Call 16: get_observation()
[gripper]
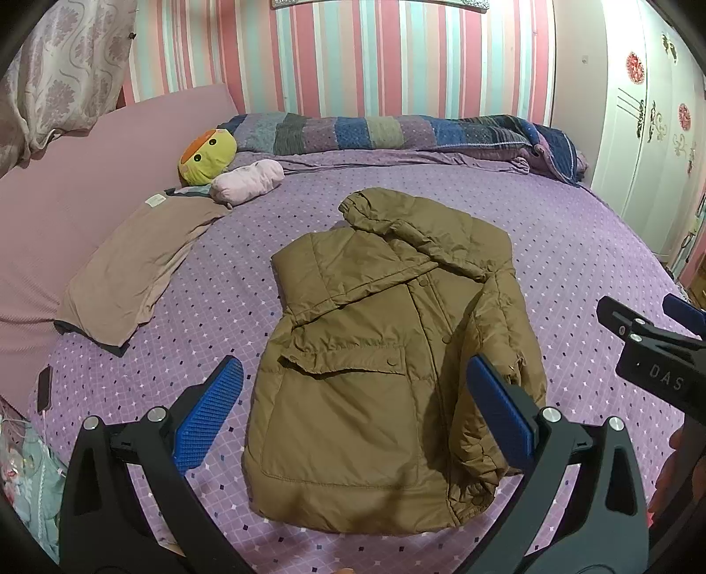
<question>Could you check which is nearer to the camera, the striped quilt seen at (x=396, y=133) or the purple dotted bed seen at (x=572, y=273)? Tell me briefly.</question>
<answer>The purple dotted bed is closer.</answer>
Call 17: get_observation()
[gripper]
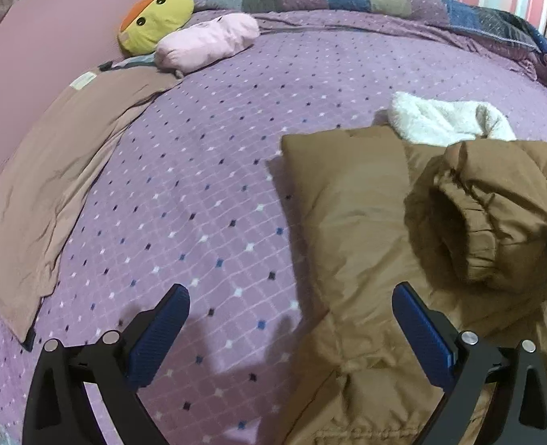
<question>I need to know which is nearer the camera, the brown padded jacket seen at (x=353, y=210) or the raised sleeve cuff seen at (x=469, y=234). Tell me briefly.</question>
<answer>The nearer one is the raised sleeve cuff.</answer>
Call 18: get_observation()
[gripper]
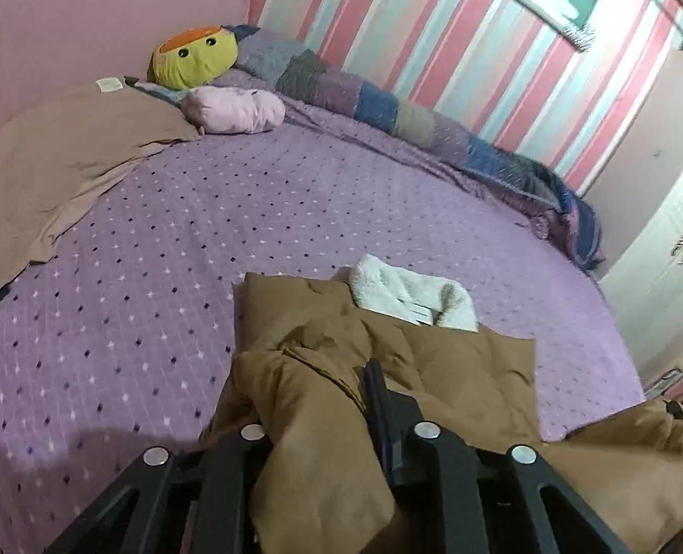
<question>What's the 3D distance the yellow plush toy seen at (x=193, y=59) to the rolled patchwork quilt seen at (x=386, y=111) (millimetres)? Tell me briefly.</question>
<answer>Around 740 mm.</answer>
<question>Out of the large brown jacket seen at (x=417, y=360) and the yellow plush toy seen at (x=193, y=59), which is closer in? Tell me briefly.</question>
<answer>the large brown jacket</answer>
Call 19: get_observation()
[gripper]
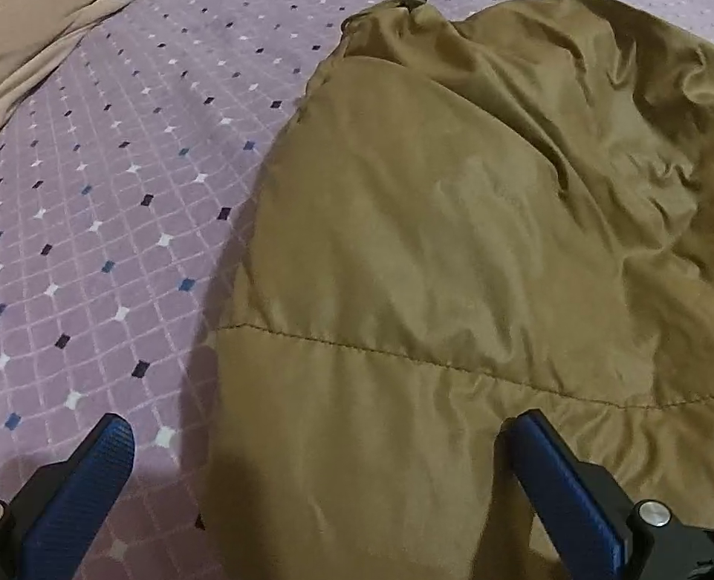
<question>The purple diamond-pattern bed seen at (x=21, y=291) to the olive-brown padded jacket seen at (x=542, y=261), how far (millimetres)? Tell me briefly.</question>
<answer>It comes to 277 mm.</answer>
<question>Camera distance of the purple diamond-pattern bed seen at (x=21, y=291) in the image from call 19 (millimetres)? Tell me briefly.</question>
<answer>225 mm or so.</answer>
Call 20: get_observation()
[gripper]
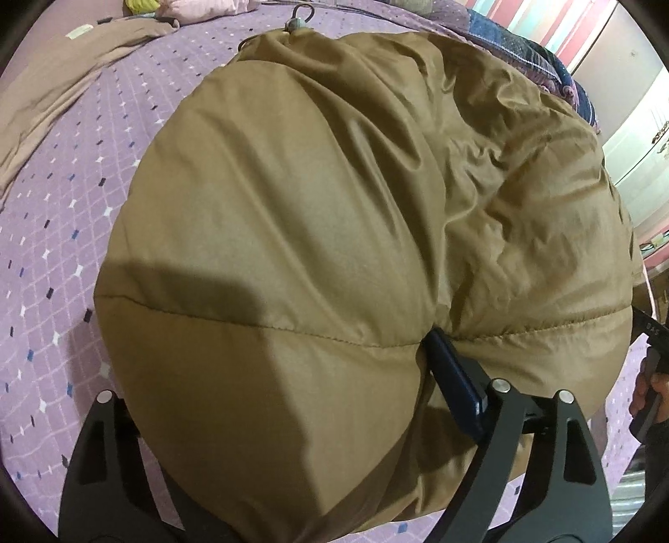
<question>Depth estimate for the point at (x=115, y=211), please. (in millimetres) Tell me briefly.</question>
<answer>150 mm.</answer>
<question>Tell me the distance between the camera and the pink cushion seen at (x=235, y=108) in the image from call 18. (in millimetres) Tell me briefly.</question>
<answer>Close to 778 mm.</answer>
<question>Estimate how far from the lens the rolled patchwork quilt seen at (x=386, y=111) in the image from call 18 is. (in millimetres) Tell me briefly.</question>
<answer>Close to 1121 mm.</answer>
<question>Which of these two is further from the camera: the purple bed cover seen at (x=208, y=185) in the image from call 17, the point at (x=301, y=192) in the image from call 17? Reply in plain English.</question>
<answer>Probably the purple bed cover seen at (x=208, y=185) in the image from call 17.</answer>
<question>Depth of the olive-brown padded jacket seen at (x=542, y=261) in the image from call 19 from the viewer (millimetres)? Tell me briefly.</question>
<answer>That's 148 mm.</answer>
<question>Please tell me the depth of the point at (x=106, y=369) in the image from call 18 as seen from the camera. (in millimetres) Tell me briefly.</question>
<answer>The depth is 292 mm.</answer>
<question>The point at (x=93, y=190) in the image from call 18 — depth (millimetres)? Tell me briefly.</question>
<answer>About 475 mm.</answer>
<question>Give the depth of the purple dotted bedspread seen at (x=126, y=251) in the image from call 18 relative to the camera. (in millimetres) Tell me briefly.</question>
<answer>Around 427 mm.</answer>
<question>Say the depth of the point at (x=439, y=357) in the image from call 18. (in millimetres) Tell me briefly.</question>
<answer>Roughly 406 mm from the viewpoint.</answer>
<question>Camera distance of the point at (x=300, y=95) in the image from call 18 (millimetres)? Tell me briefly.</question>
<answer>About 1087 mm from the camera.</answer>
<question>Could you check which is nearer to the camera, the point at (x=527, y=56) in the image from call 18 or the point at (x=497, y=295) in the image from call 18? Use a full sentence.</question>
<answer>That would be the point at (x=497, y=295) in the image from call 18.</answer>
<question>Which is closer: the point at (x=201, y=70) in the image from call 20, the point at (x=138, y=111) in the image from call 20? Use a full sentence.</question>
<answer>The point at (x=138, y=111) in the image from call 20 is nearer the lens.</answer>
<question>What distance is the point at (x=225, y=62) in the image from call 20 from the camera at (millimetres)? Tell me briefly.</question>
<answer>274 mm from the camera.</answer>
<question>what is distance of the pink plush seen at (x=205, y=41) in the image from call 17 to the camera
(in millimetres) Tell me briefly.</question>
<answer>517 mm from the camera.</answer>
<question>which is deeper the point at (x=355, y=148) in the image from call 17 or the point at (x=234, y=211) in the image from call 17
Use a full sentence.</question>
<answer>The point at (x=234, y=211) in the image from call 17 is more distant.</answer>
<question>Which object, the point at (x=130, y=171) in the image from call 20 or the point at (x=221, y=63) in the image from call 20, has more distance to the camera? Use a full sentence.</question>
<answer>The point at (x=221, y=63) in the image from call 20 is more distant.</answer>
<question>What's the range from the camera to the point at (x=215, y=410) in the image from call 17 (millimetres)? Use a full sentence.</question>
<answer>The camera is 178 mm from the point at (x=215, y=410) in the image from call 17.</answer>
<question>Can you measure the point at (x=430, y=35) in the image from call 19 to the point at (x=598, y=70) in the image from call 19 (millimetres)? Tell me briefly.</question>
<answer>Somewhere around 81 mm.</answer>
